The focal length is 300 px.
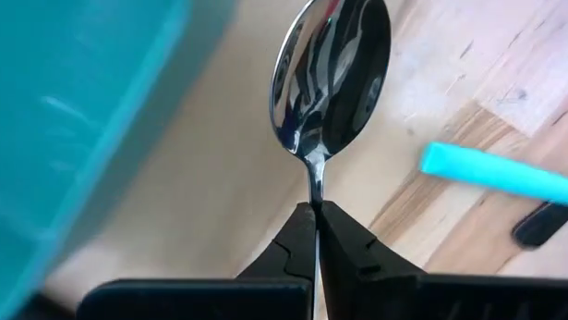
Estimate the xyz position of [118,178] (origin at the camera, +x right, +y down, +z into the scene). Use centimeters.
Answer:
(-11.1, 1.2, 20.0)

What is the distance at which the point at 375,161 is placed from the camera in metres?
0.180

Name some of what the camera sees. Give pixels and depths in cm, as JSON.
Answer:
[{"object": "metal spoon", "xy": [332, 67], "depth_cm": 10.3}]

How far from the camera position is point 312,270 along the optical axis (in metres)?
0.062

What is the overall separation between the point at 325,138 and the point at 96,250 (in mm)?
201

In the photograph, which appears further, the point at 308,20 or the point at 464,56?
the point at 464,56

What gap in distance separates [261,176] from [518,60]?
0.513 ft

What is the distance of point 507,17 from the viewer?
0.154m

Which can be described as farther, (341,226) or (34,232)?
(34,232)

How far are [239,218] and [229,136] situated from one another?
0.055 meters

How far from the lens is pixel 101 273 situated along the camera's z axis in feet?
0.728

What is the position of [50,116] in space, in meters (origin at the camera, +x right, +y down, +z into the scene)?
(-0.154, -0.028, 0.195)

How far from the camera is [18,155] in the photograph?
8.04 inches

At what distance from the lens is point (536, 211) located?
17.4cm

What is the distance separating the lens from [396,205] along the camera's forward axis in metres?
0.184

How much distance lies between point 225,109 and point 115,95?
7.2 centimetres

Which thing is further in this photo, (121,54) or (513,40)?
(121,54)

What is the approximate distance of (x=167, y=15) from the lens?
0.173 metres
